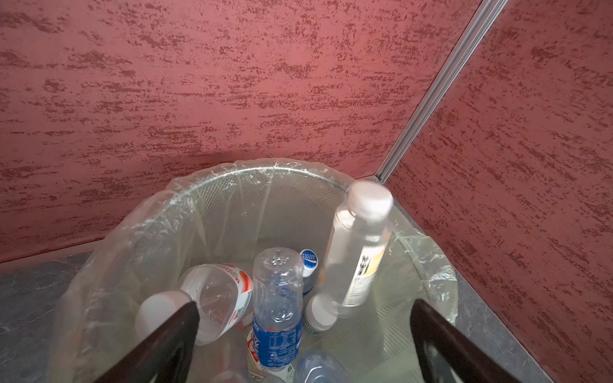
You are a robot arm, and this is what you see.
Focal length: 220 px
how far from the Pocari Sweat bottle at <286, 261> are the gripper tips right now
No need to be exact. -> About 0.18 m.
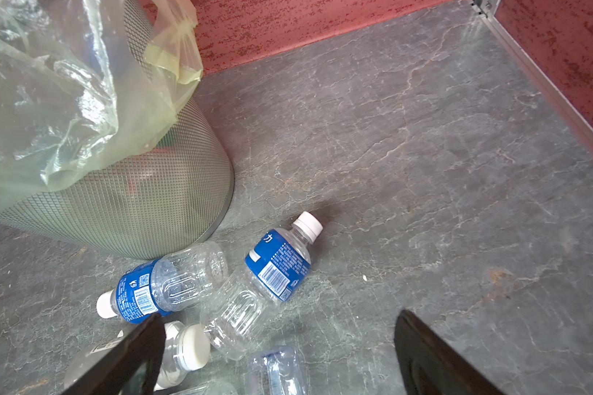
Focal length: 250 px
how far from the blue-labelled bottle at <168, 284> are the gripper tips right now
No need to be exact. -> About 0.23 m.
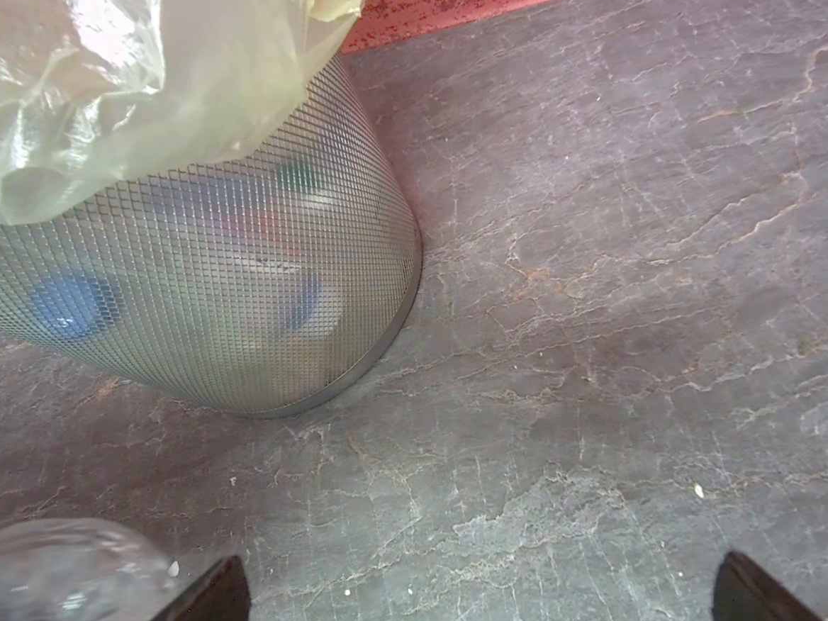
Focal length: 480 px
how far from the translucent bag at <49, 47> are the gripper tips right now
No need to be exact. -> About 0.15 m.
